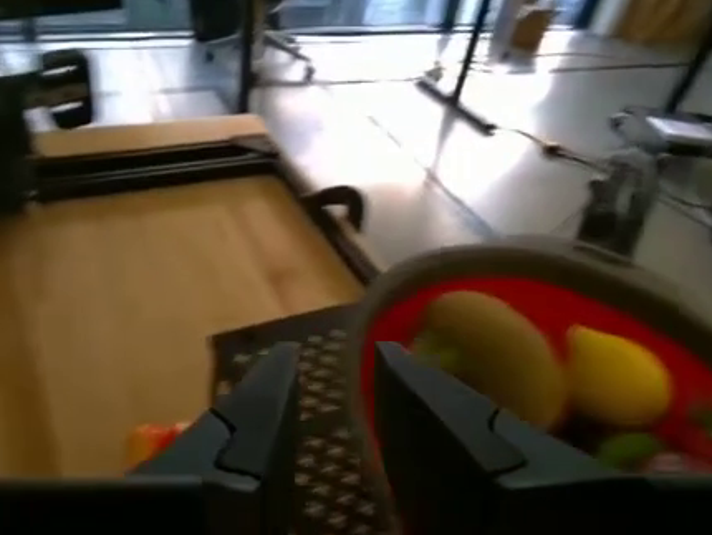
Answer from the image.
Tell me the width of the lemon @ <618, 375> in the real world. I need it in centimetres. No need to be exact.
I'd say 5 cm.

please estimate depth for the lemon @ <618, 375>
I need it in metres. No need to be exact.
Roughly 0.24 m from the viewpoint.

